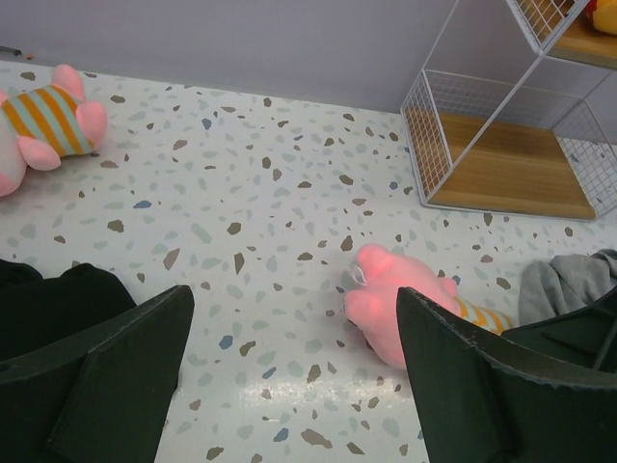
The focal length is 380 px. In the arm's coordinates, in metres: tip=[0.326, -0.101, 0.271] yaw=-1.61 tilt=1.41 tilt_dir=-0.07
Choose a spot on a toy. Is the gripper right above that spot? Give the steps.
Toy: pixel (50, 122)
Where the gripper would land: (250, 399)
Offset right in the picture ≈ -0.239 m
Offset up in the picture ≈ 0.251 m
Picture right, in the arm's axes = (cos(yaw), sin(yaw)) = (cos(-1.61), sin(-1.61)) = (-0.039, -0.999)
Picture up, in the arm's axes = (-sin(yaw), cos(yaw)) = (0.999, -0.039)
Move = offset right × picture right + offset up × picture up = -0.239 × (-0.039, -0.999) + 0.251 × (0.999, -0.039) = (0.260, 0.229) m
Target = tip + move = (0.326, -0.101) + (0.260, 0.229) = (0.586, 0.128) m
Distance to move = √(0.260² + 0.229²) = 0.346 m
Lined up (within 0.02 m)? 0.346 ≥ 0.02, so no
